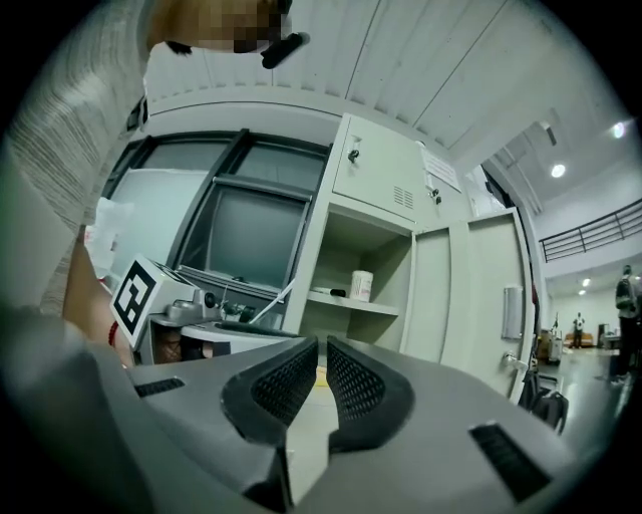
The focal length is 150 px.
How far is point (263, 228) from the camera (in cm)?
113.9
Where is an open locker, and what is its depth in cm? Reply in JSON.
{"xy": [319, 271], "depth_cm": 72.0}
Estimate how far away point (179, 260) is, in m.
0.85
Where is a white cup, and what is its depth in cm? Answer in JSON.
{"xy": [361, 285], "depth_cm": 37.2}
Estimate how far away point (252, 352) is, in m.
0.07
